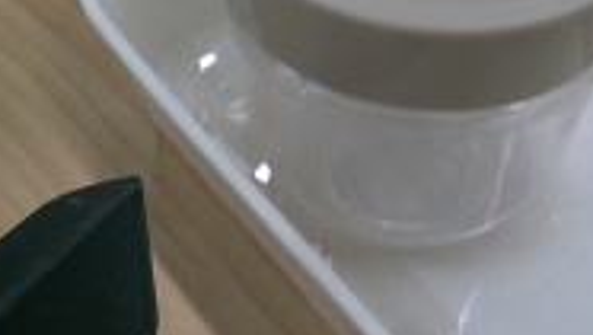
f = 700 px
* **the point at column 543, row 250 depth estimate:** 7 inches
* **the point at column 505, row 272 distance from lens:** 7 inches
* **point-to-point distance the point at column 33, row 49–the point at column 543, row 250:** 6 inches
